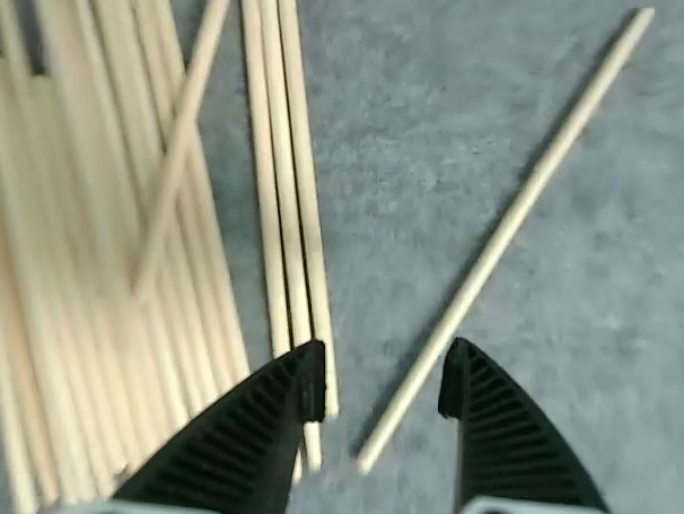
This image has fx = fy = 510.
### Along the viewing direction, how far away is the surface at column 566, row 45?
roughly 181 mm

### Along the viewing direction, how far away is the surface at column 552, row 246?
roughly 183 mm

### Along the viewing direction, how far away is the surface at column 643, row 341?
roughly 187 mm

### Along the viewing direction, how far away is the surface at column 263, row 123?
roughly 169 mm

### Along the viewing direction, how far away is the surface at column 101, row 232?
roughly 165 mm

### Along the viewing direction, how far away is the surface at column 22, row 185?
roughly 168 mm

